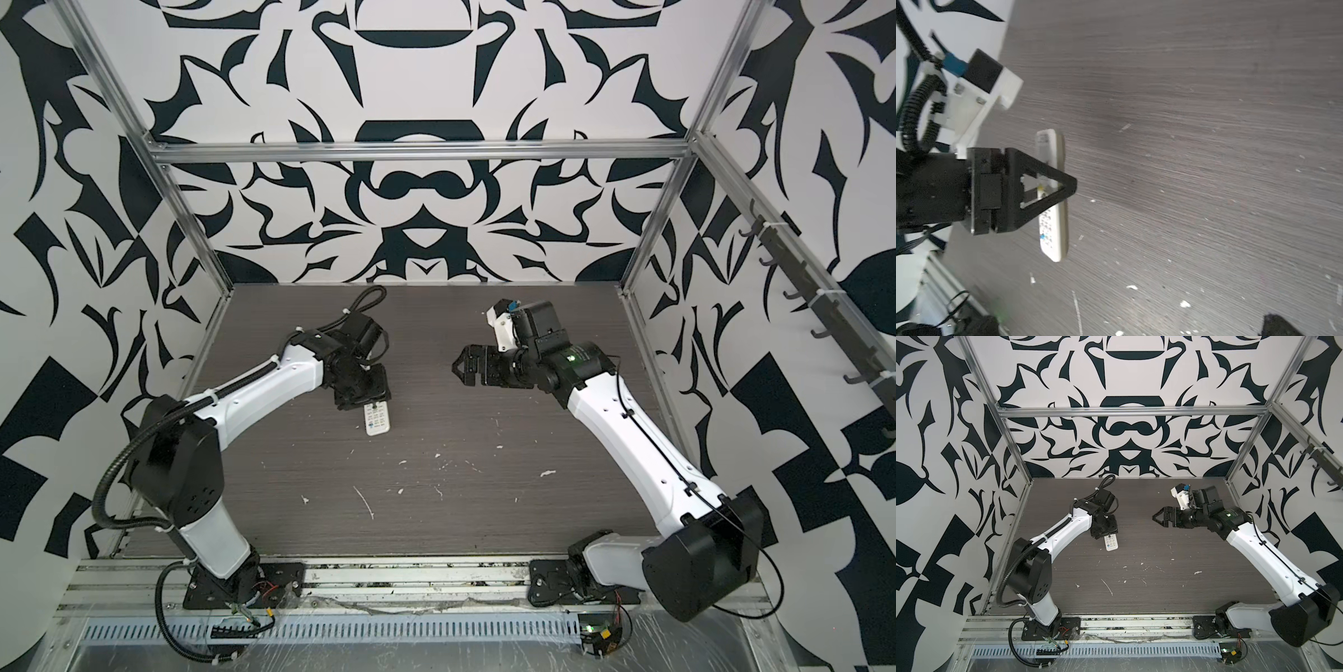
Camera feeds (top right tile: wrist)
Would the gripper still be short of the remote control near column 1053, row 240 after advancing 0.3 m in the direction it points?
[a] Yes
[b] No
b
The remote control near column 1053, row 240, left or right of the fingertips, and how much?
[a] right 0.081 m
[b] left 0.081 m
b
